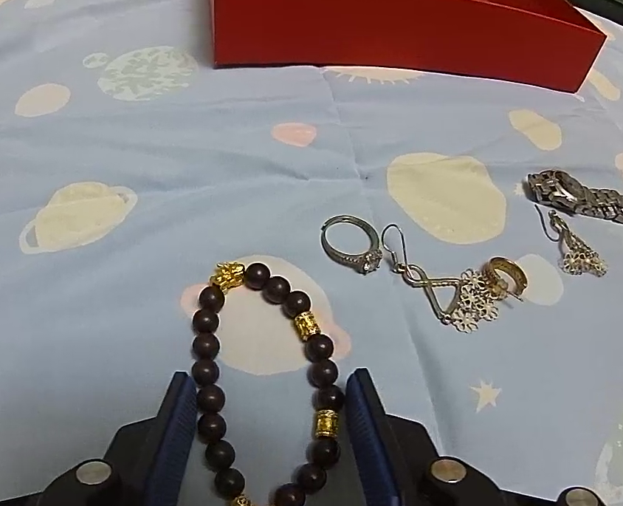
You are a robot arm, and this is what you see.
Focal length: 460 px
The point at <466, 240> — depth, in centimetres?
Roughly 17.0 cm
The point at <199, 297> closer than the red tray @ <390, 21>? (Y/N)
Y
How far is the point at <137, 292> to the point at <493, 38>, in centimetres?
Roughly 22.3 cm
which is nearer, the point at <295, 62> or the point at <390, 399>
The point at <390, 399>
The point at <493, 38>: less than 40 cm from camera? (Y/N)
Y
Depth check: is the point at <273, 66> in front of the point at <137, 292> from the camera's point of view? (Y/N)
N
